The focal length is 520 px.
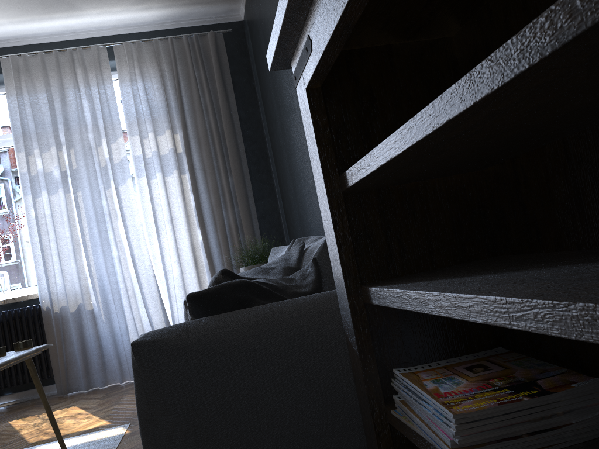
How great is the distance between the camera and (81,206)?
419 centimetres

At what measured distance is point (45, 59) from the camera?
4.27 meters

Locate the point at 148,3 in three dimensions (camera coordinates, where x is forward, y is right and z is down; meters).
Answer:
(4.26, -1.24, -1.89)

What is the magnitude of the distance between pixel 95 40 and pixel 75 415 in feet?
10.2

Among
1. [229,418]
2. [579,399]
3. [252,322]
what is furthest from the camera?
[252,322]

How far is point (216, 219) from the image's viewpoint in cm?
438

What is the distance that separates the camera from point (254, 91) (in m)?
4.72

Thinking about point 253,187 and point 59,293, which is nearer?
point 59,293

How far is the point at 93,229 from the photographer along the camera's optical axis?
13.9 ft

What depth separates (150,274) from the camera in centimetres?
424

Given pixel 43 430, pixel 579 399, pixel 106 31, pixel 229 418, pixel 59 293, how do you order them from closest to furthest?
pixel 579 399 < pixel 229 418 < pixel 43 430 < pixel 59 293 < pixel 106 31

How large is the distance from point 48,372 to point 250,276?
10.7 ft

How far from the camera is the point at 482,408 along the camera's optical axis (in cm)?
70

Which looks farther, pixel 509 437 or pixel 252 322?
pixel 252 322

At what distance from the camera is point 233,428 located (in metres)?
1.12

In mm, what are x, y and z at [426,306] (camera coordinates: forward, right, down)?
(742, 181, 105)

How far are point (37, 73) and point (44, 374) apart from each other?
2.44 metres

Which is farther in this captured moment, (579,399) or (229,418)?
(229,418)

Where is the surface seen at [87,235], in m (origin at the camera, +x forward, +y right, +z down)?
(4.17, -1.71, 0.02)

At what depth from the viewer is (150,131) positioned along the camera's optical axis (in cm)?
438

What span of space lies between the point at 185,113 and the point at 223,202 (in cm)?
82

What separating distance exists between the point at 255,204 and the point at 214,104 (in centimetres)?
93

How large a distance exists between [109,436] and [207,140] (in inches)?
100
